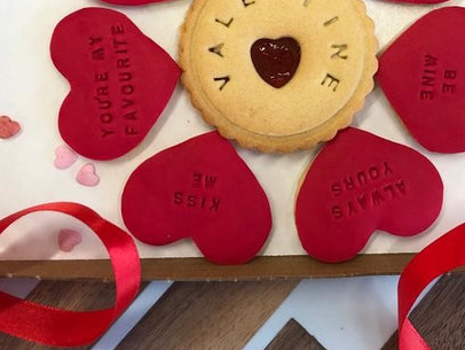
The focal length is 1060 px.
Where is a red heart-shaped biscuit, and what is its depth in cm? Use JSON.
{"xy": [109, 82], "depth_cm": 40.1}
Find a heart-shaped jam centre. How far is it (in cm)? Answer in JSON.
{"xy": [276, 60], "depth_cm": 40.6}
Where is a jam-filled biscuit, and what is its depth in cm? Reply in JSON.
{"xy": [278, 55], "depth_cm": 40.6}
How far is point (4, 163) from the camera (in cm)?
40.4
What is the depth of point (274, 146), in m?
0.40
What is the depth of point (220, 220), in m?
0.40
